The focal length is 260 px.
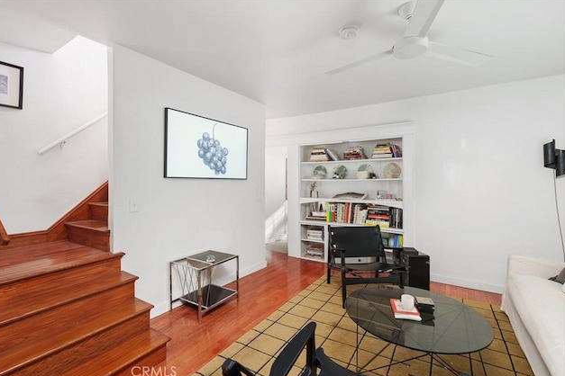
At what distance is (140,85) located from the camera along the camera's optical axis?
95.2 inches

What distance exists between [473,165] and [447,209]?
2.03 feet

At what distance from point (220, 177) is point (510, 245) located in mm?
3493

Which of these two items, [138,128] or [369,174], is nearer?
[138,128]

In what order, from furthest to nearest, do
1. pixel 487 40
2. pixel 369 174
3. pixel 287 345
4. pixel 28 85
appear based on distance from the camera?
pixel 369 174, pixel 28 85, pixel 487 40, pixel 287 345

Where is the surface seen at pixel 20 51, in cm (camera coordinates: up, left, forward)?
(134, 257, 258)

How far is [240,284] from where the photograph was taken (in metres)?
3.31

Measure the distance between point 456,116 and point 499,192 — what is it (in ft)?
3.45

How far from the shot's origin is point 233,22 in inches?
75.7

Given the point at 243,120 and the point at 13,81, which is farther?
the point at 243,120

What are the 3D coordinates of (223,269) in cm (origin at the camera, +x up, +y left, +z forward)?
(-102, 74, 329)

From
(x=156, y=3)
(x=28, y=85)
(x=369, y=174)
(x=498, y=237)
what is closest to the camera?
(x=156, y=3)

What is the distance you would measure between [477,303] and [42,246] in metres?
4.41

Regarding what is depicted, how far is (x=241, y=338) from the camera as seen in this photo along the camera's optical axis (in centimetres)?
215

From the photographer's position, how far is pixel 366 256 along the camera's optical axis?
3.26 m

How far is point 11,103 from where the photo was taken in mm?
2489

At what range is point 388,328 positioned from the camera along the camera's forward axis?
164 cm

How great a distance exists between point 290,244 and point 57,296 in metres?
3.23

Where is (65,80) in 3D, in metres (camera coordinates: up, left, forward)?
(1.17, 2.37, 2.87)

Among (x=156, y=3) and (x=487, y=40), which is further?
(x=487, y=40)

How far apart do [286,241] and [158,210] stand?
11.5 feet

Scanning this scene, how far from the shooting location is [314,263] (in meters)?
4.25

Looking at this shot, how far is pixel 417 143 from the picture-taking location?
3.59m
